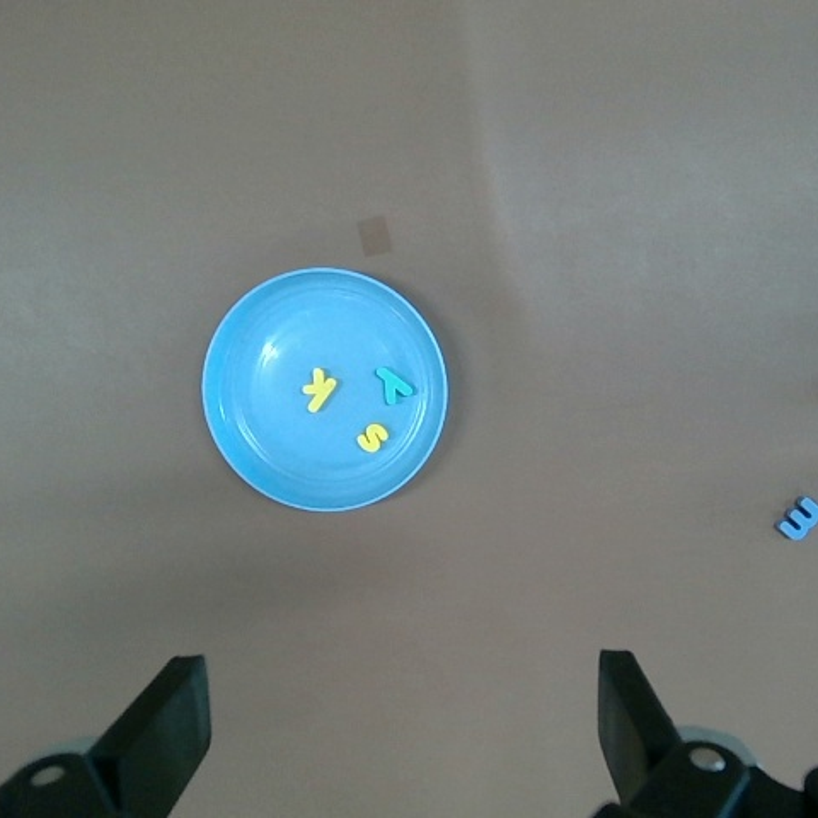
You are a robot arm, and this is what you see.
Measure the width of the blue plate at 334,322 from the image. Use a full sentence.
Width-wise, the blue plate at 334,322 comes in at 196 mm.

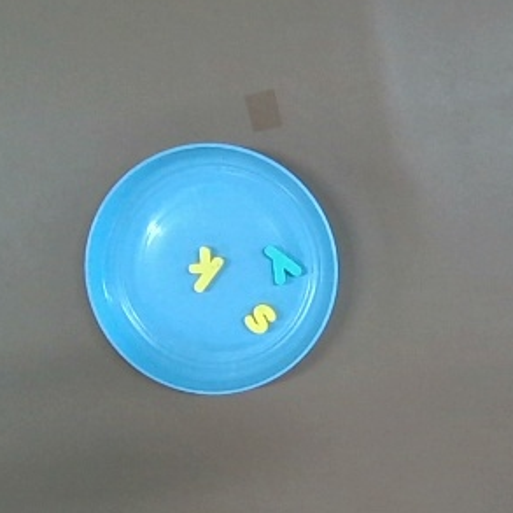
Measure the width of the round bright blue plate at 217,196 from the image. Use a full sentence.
Width-wise, the round bright blue plate at 217,196 comes in at 195 mm.

